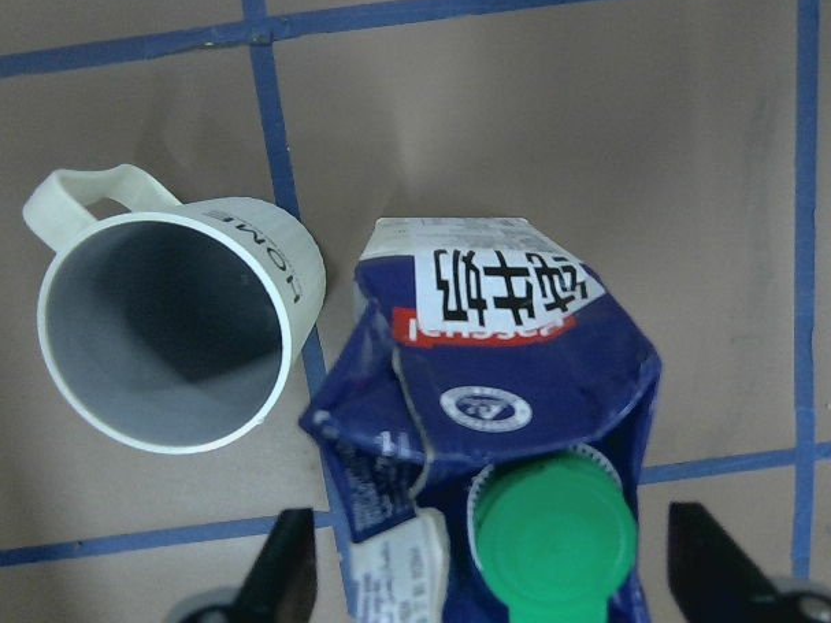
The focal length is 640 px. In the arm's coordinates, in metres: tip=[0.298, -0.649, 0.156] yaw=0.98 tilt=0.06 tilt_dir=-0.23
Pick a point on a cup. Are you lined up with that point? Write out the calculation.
Cup: at (178, 311)
Spot straight below the gripper: (487, 523)
Offset right in the image ≈ -0.130 m
Offset up in the image ≈ 0.030 m
Image right, in the arm's axes = (cos(yaw), sin(yaw)) = (cos(0.98), sin(0.98)) = (0.557, 0.830)
Image up, in the arm's axes = (-sin(yaw), cos(yaw)) = (-0.830, 0.557)
Move = offset right × image right + offset up × image up = -0.130 × (0.557, 0.830) + 0.030 × (-0.830, 0.557) = (-0.097, -0.091) m
New position = tip + move = (0.298, -0.649) + (-0.097, -0.091) = (0.201, -0.740) m
Distance to move = √((-0.097)² + (-0.091)²) = 0.133 m
Lined up (within 0.02 m)? 0.133 ≥ 0.02, so no
